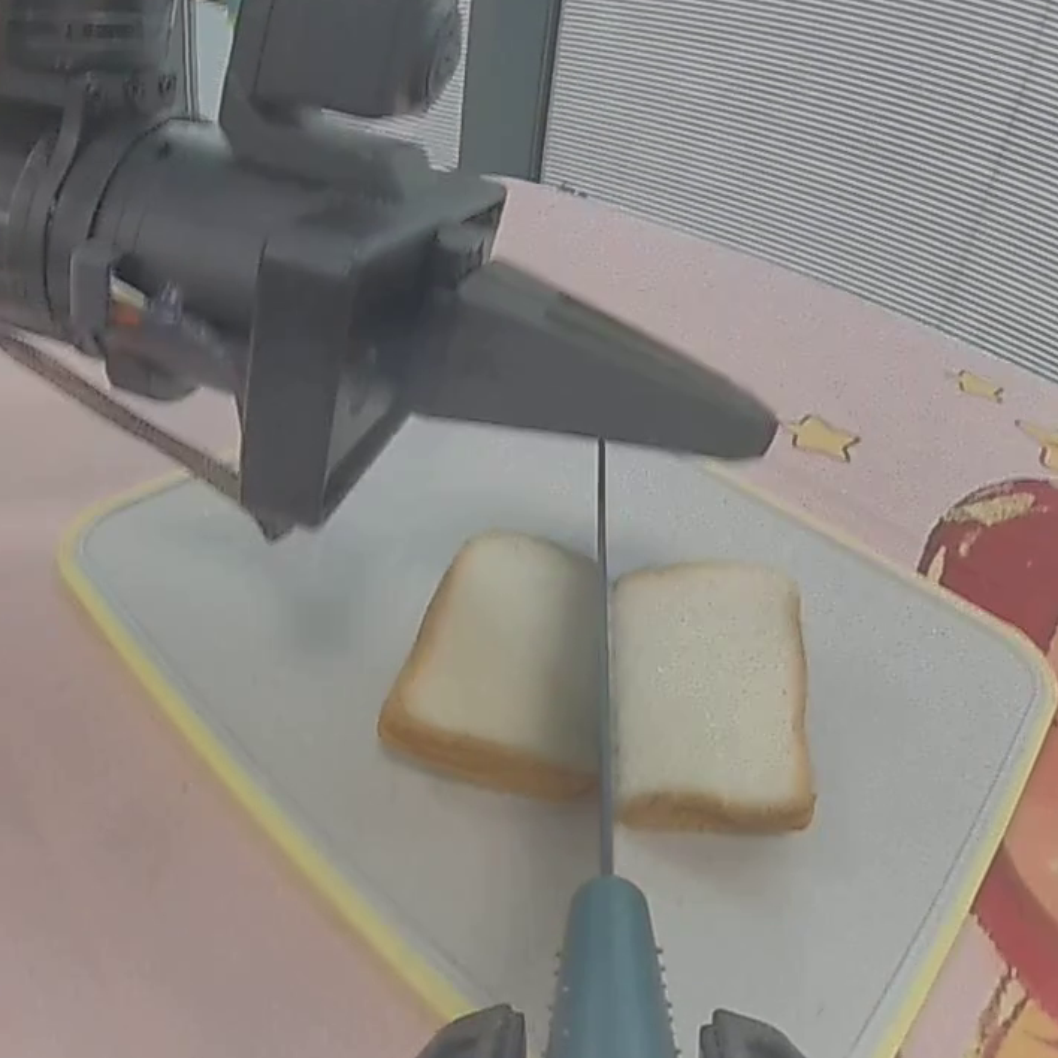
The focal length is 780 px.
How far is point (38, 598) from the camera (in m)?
0.187
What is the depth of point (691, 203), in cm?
130.0
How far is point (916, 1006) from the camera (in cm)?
14.3
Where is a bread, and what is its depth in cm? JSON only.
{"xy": [713, 692], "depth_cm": 18.3}
